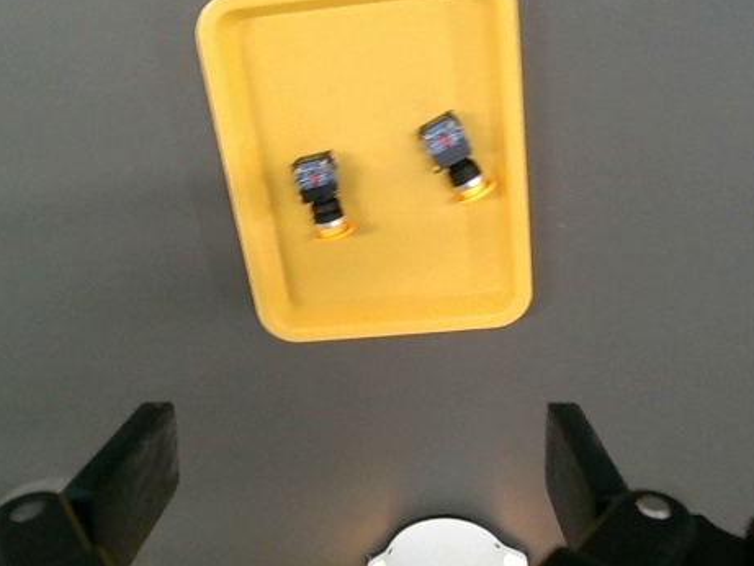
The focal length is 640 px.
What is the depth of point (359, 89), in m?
0.568
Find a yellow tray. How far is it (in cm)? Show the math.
Location: (341, 62)
Edge pixels: (227, 172), (524, 139)
Span in pixels = sqrt((524 - 227)^2 + (172 - 139)^2) = 299 px
Physical span ≈ 26.6 cm
Distance from the camera = focal length * physical span / span in pixels = 640 * 26.6 / 299 = 56.9 cm
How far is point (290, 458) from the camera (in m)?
0.715
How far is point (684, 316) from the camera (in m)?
0.625
